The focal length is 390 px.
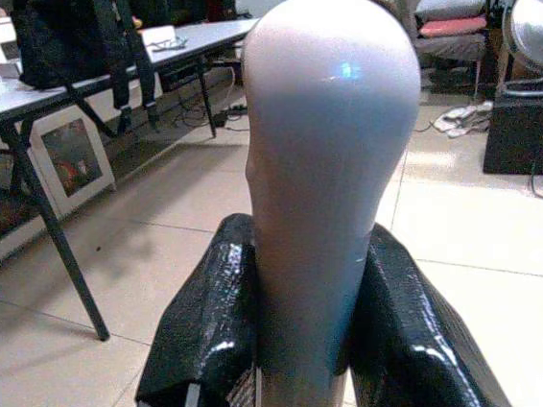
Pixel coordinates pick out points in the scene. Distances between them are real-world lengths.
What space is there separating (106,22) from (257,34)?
91.3cm

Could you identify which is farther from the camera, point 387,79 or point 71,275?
point 71,275

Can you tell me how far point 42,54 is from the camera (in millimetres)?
843

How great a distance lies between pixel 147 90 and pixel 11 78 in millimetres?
523

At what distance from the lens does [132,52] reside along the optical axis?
89.3cm

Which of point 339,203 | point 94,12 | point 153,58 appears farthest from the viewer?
point 153,58

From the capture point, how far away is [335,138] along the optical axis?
57mm

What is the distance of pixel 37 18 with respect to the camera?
835 millimetres

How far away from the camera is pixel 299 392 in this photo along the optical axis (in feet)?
0.258

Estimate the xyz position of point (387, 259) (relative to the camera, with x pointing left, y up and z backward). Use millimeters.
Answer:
(-21, -10, -70)

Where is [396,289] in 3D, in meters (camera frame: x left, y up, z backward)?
(-0.020, -0.014, -0.064)

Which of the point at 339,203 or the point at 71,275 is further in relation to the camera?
the point at 71,275

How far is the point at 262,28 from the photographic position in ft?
0.208

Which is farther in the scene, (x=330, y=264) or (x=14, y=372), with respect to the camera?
(x=14, y=372)

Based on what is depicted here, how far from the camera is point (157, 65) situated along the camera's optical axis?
104.1 centimetres

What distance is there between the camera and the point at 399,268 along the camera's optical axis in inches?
2.68

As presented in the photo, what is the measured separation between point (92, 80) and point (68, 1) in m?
0.169

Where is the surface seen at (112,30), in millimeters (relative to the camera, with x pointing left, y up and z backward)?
(347, 379, -838)

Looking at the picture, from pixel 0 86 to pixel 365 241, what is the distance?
121.4 cm

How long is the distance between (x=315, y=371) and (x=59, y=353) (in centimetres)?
112.9

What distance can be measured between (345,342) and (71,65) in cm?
99.7

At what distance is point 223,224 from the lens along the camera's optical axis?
81mm

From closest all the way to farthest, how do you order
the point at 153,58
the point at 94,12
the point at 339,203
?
the point at 339,203, the point at 94,12, the point at 153,58
